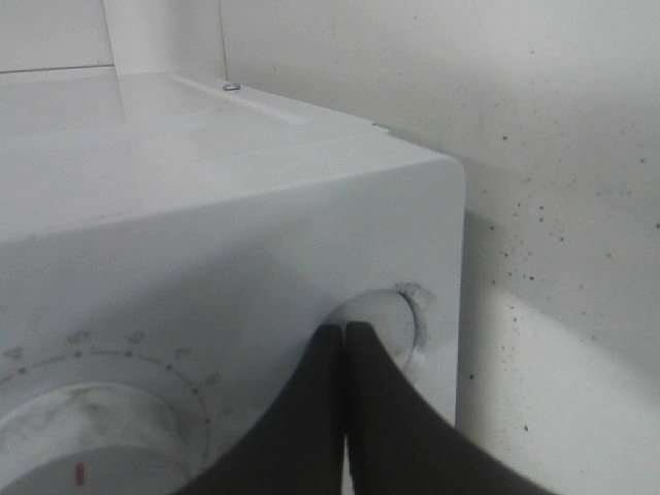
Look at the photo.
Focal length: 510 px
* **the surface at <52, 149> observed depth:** 13.2 centimeters
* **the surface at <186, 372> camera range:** 10.0 centimeters
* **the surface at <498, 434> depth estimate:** 15.6 centimeters
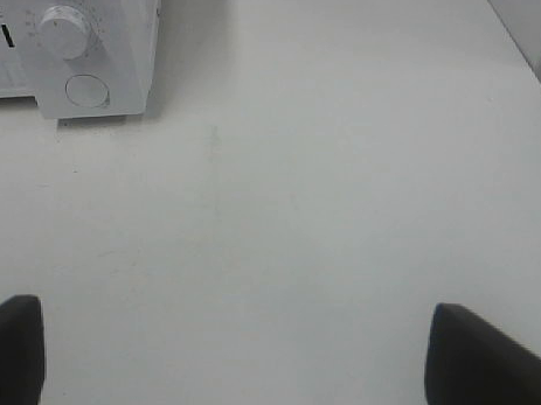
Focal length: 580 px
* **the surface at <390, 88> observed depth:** 55.2 centimeters
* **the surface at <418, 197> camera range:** 46.5 centimeters
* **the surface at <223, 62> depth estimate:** 58.5 centimeters
